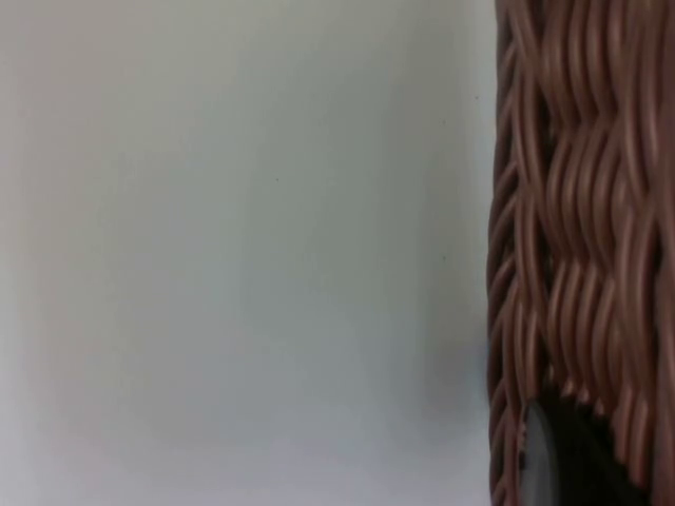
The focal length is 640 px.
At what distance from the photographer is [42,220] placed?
248 millimetres

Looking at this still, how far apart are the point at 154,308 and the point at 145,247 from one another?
2.5cm

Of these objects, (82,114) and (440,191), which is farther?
(440,191)

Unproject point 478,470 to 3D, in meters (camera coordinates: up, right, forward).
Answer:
(-0.111, 0.073, 0.350)

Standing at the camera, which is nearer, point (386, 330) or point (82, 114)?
point (82, 114)

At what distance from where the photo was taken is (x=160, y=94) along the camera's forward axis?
0.872 ft

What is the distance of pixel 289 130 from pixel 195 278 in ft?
0.259

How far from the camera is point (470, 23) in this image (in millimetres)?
336

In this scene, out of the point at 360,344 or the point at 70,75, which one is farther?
the point at 360,344

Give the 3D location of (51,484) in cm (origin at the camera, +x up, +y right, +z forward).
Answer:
(-8.5, -11.2, 25.3)

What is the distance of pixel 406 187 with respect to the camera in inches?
12.69

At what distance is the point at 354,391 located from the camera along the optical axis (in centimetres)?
31.4

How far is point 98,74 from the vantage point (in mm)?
255

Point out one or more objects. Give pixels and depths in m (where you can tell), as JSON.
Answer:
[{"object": "basket", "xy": [575, 211]}, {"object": "white table", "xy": [242, 253], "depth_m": 0.284}]

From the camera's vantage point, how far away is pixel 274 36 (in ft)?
0.943

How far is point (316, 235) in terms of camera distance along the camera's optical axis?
0.986ft

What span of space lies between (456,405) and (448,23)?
197 millimetres

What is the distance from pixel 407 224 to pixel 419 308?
1.71 inches
